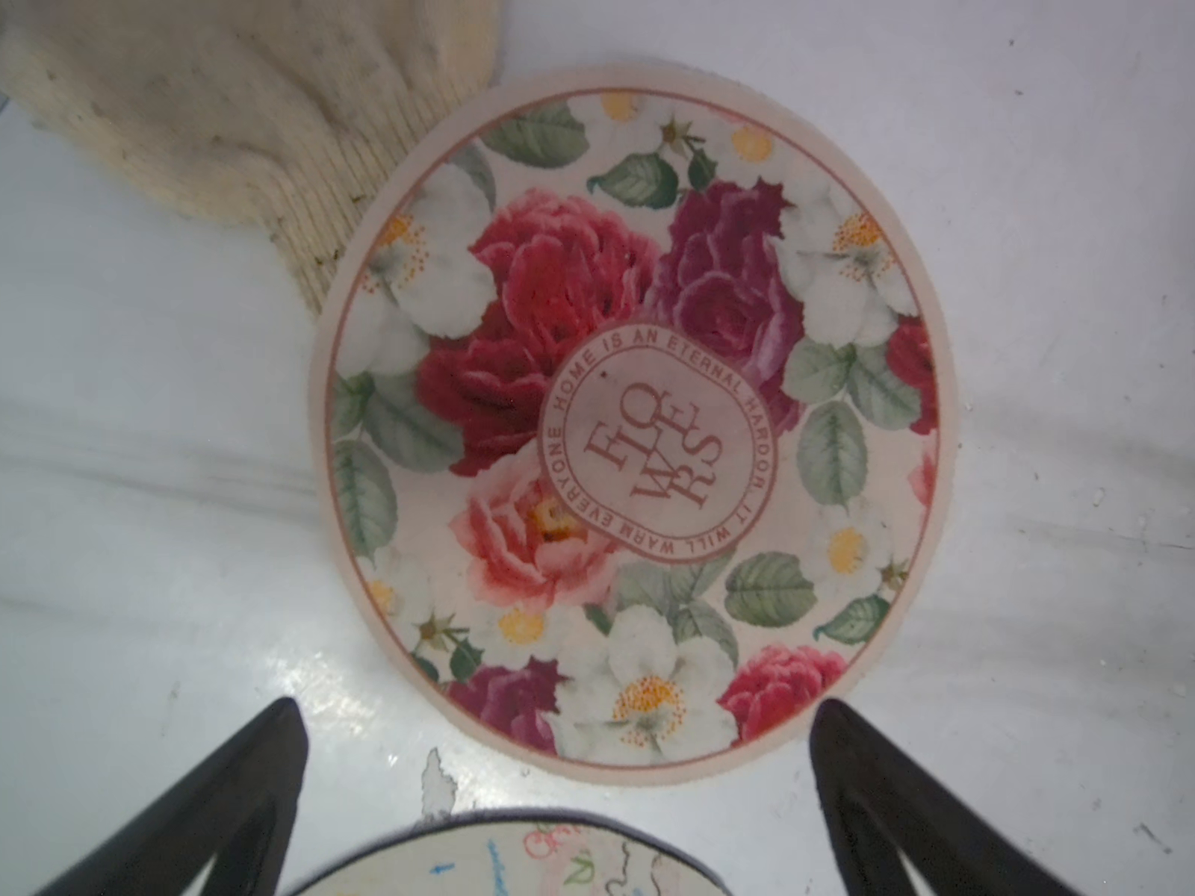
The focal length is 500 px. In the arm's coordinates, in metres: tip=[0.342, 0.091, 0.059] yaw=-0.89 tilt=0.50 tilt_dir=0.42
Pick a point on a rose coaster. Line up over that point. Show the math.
Rose coaster: pixel (632, 384)
Going straight down, the gripper lands at: (547, 644)
Gap right in the picture ≈ 0.022 m
Gap up in the picture ≈ 0.065 m
Picture right, in the arm's axes = (cos(yaw), sin(yaw)) = (cos(-0.89), sin(-0.89)) = (0.629, -0.777)
Picture up, in the arm's axes = (-sin(yaw), cos(yaw)) = (0.777, 0.629)
Move = gap right × picture right + gap up × picture up = 0.022 × (0.629, -0.777) + 0.065 × (0.777, 0.629) = (0.064, 0.024) m
Target = tip + move = (0.342, 0.091) + (0.064, 0.024) = (0.406, 0.115) m
Distance to move = √(0.064² + 0.024²) = 0.068 m
Lined up before the move (within 0.02 m)? 0.068 ≥ 0.02, so no
